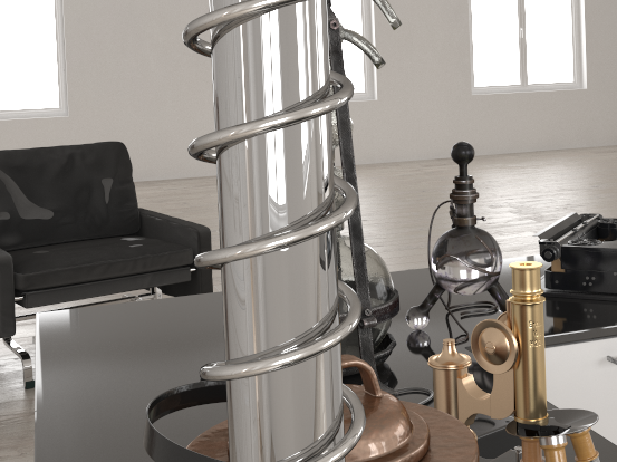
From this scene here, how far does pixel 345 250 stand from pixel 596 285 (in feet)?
1.98

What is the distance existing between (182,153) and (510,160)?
4114 mm

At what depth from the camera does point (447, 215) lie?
27.4 ft

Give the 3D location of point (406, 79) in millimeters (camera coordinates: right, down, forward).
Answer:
(1284, -1975, 12785)

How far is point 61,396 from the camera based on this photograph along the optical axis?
1.45 metres

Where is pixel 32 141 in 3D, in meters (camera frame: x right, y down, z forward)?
(-3.19, -1.06, 11.73)

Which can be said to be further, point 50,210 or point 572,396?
point 50,210

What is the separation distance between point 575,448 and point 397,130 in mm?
12229

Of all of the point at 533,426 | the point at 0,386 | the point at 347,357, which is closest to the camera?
the point at 347,357

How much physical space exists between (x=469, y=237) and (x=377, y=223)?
6552mm

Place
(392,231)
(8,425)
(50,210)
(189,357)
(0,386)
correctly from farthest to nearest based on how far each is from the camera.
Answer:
(392,231) → (50,210) → (0,386) → (8,425) → (189,357)

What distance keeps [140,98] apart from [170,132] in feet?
1.78

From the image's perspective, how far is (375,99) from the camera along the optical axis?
12.8 metres

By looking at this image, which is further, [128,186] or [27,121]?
[27,121]

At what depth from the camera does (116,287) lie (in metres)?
4.53

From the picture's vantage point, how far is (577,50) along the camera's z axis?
13.5 meters

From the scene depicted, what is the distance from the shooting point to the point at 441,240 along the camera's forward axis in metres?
1.62

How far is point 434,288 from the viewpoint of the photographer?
1.65 metres

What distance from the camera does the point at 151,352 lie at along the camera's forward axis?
5.40ft

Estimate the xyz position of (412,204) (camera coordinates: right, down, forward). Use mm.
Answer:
(954, -240, 9080)

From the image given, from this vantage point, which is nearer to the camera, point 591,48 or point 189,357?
point 189,357

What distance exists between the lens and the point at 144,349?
166cm

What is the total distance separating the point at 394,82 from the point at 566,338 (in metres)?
11.4
